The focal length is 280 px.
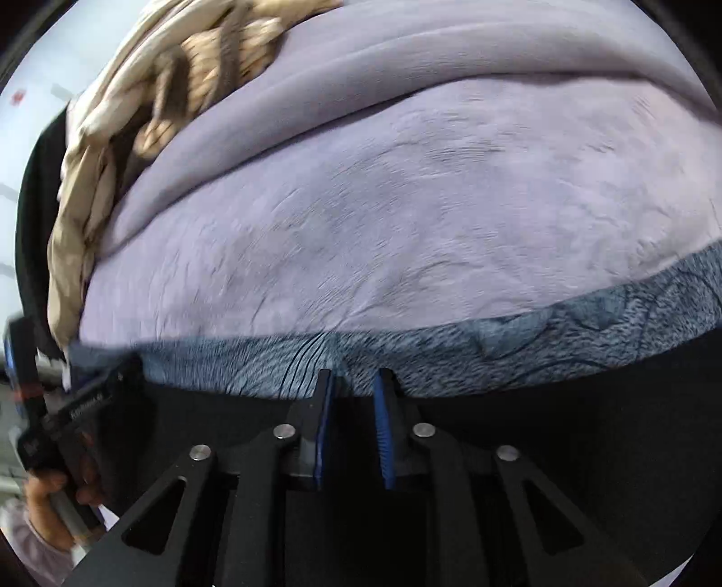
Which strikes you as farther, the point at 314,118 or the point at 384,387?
the point at 314,118

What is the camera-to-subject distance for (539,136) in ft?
0.315

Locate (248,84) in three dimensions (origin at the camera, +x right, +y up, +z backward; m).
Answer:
(-0.128, 0.266, -0.233)

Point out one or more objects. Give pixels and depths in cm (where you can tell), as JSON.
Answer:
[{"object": "band", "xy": [451, 352]}, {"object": "lilac blanket", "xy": [361, 225], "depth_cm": 12.9}, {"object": "black cloth", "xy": [541, 406], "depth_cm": 8.6}]

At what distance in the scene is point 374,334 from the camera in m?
0.119

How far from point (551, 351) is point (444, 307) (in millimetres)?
49

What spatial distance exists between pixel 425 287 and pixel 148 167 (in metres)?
0.421

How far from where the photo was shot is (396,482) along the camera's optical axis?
63 mm

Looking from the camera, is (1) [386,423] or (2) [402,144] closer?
(1) [386,423]

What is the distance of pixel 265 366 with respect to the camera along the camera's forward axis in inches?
5.29

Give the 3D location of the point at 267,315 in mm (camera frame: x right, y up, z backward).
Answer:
(-46, -4, -141)

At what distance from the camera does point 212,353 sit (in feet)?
0.486

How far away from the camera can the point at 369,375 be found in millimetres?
115

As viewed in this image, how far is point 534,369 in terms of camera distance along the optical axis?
91 mm

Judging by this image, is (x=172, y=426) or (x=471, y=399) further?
(x=172, y=426)

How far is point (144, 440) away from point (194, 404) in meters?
0.068

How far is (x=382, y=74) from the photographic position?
5.14 inches

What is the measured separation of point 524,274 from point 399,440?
80 millimetres
